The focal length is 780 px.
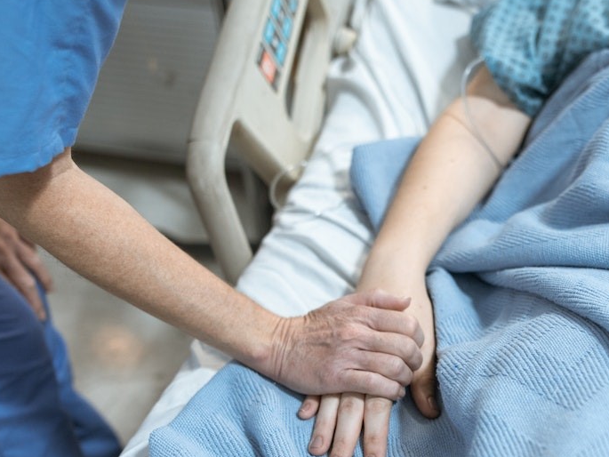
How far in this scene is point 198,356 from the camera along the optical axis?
3.41ft

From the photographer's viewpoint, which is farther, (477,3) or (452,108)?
(477,3)

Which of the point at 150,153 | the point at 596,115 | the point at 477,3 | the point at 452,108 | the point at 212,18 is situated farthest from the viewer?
the point at 150,153

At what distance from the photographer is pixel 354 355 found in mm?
842

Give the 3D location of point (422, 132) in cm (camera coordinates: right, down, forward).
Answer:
(21, -17, 135)

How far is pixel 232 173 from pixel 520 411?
169 cm

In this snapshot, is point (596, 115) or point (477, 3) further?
point (477, 3)

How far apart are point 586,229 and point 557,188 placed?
17 centimetres

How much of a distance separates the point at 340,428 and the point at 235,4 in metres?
0.62

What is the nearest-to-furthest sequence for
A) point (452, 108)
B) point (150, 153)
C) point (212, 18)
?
point (452, 108) < point (212, 18) < point (150, 153)

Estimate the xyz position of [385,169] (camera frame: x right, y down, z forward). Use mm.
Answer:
(123, -90, 1170)

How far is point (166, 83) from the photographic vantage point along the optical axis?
2079mm

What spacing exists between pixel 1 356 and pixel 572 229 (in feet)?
2.47

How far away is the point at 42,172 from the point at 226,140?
38cm

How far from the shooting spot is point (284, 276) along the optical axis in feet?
3.63

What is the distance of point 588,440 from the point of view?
0.63 meters

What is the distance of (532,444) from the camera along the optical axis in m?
0.65

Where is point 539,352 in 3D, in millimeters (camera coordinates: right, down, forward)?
(223, 119, 721)

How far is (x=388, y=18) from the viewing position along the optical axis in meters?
1.47

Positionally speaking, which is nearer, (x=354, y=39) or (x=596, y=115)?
(x=596, y=115)

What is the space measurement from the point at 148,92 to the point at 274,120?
98 centimetres

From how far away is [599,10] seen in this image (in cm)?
115

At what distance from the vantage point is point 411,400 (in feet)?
2.87
